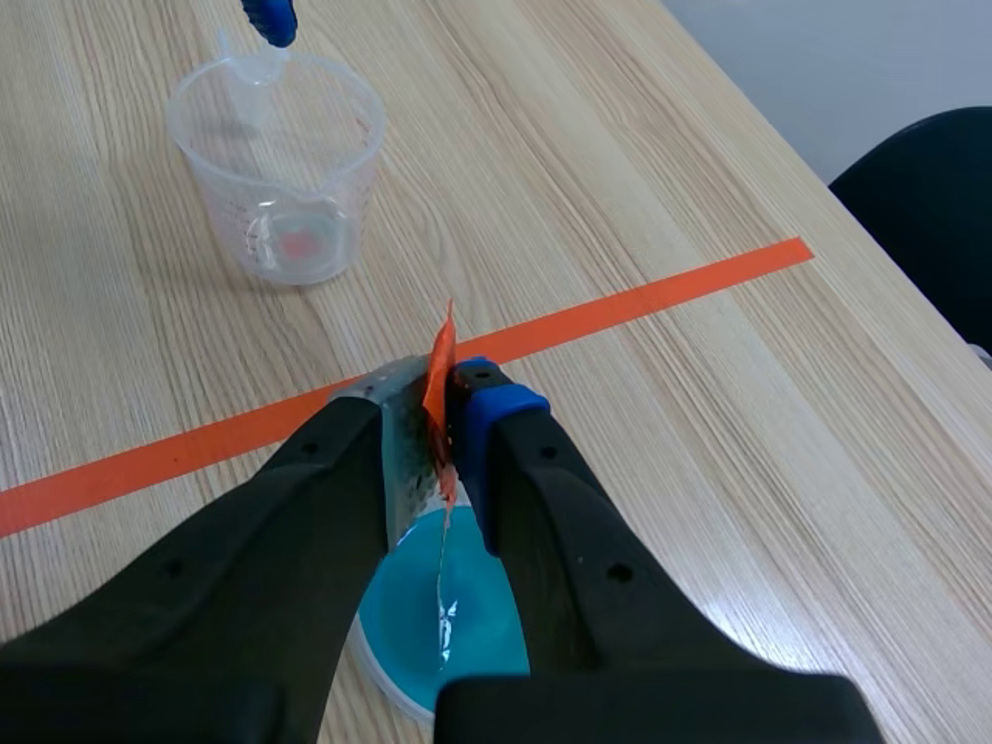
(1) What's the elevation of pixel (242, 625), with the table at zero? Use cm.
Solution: 21.3 cm.
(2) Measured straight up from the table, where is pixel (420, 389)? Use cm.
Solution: 18.3 cm.
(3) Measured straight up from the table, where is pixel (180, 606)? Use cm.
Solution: 22.1 cm.
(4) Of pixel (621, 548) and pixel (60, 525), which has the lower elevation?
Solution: Pixel (60, 525).
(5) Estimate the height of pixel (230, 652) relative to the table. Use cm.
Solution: 21.4 cm.
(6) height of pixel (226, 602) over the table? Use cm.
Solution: 21.7 cm.
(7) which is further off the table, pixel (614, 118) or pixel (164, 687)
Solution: Pixel (164, 687).
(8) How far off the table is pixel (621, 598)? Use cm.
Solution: 22.7 cm.
